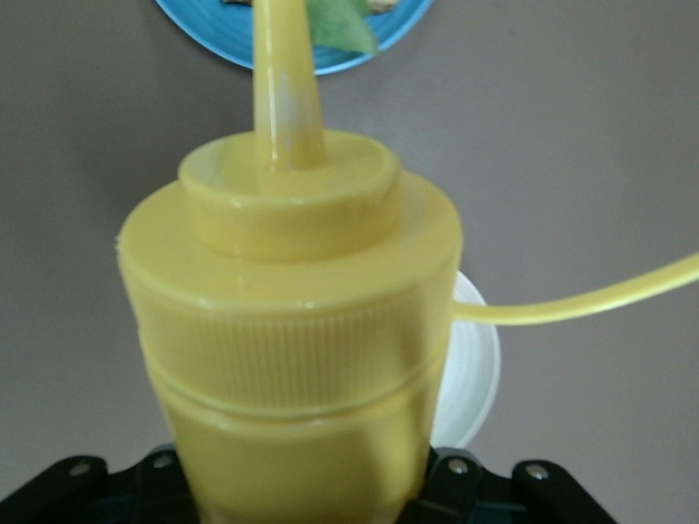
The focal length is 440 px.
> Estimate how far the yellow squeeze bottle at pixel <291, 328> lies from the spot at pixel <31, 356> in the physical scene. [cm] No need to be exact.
The distance is about 34 cm.
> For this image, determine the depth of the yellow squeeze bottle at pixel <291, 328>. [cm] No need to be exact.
Its depth is about 6 cm.
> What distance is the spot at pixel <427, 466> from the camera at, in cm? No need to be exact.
About 12 cm.
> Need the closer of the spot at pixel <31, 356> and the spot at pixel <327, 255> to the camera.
The spot at pixel <327, 255> sits closer.
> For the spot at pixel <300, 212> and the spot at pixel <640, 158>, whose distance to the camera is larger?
The spot at pixel <640, 158> is further away.
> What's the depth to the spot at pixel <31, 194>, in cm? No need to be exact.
Roughly 29 cm.
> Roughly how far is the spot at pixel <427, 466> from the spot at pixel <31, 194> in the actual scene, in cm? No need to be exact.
The distance is about 31 cm.
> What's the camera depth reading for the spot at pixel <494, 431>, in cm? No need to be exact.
The camera is 37 cm from the spot at pixel <494, 431>.
